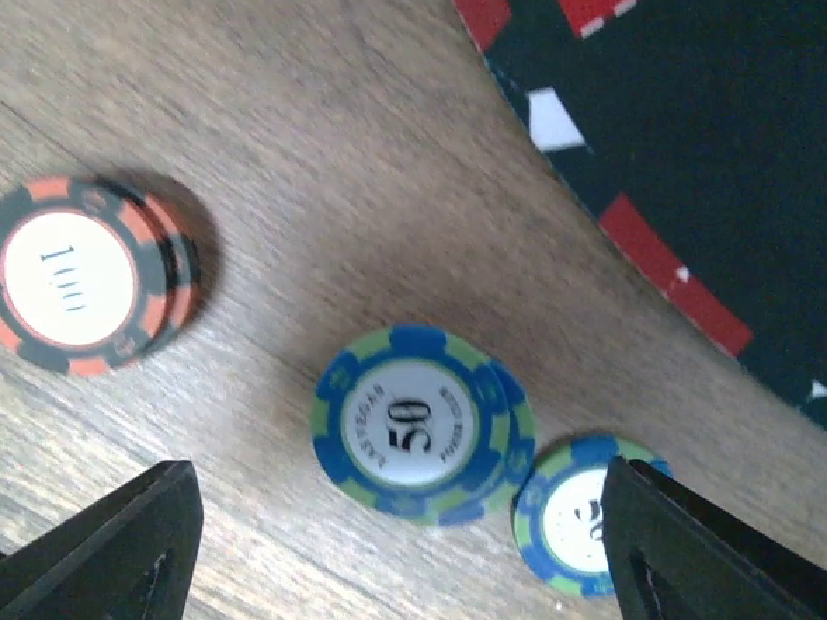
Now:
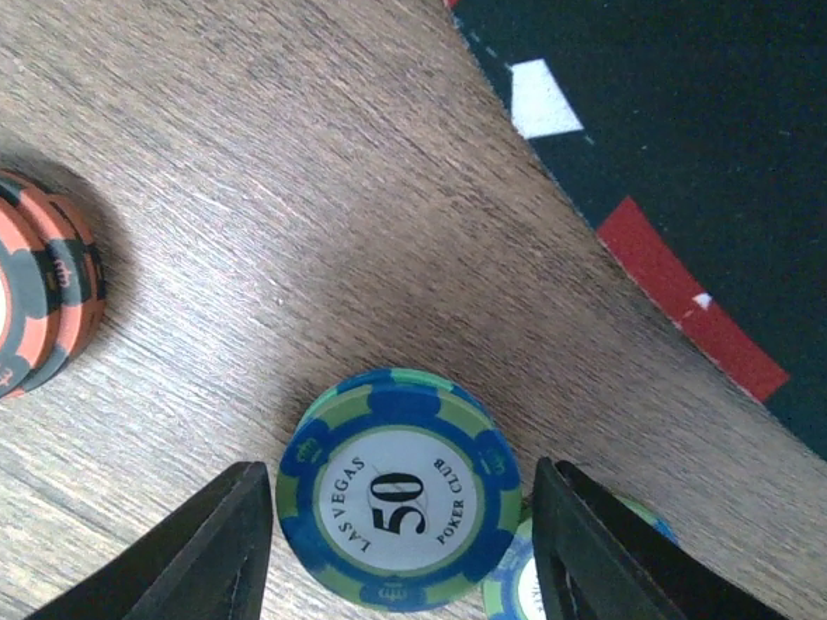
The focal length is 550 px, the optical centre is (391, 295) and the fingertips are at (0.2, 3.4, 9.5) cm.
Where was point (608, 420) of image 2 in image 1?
[613, 376]
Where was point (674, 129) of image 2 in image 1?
[658, 140]
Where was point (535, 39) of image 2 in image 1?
[546, 75]
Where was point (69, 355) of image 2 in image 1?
[176, 330]
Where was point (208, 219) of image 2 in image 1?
[287, 218]
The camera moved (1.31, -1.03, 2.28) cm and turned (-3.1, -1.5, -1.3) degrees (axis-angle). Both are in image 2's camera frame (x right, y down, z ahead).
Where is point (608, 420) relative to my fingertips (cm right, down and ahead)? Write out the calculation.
Match in image 1: (613, 376)
Lens distortion: small
Corrected for the turn = (613, 376) rotated by (3.1, 1.5, 1.3) degrees = (627, 352)
Parallax in y = 352 − 420 = -68 px
Pixels from centre = 352 − 295 = 57 px
Depth = (focal length × move down − pixels from centre × move ahead) / parallax = (550 × (-1.03) − 57 × 2.28) / (-68) = (-566.5 − 129.96) / (-68) = -696.46 / (-68) = 10.2 cm
Right of the camera = (x − centre x) × depth / focal length = (608 − 391) × 10.2 / 550 = 4.0 cm
Down from the camera = (y − centre y) × depth / focal length = (420 − 295) × 10.2 / 550 = 2.3 cm
Offset = (right, down, depth) − fingertips = (4.0, 2.3, 10.2) − (0.2, 3.4, 9.5) = (3.8, -1.1, 0.7) cm
Between the fingers? maybe
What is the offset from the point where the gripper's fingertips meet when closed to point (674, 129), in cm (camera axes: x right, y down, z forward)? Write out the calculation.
Match in image 1: (658, 140)
Lens distortion: small, but the point shifts too little to triangulate reliably
Estimated depth ≈ 8.7 cm
Right of the camera = (x − centre x) × depth / focal length = (674 − 391) × 8.7 / 550 = 4.5 cm
Down from the camera = (y − centre y) × depth / focal length = (129 − 295) × 8.7 / 550 = -2.6 cm
Offset = (right, down, depth) − fingertips = (4.5, -2.6, 8.7) − (0.2, 3.4, 9.5) = (4.3, -6.0, -0.8) cm
Between the fingers? no
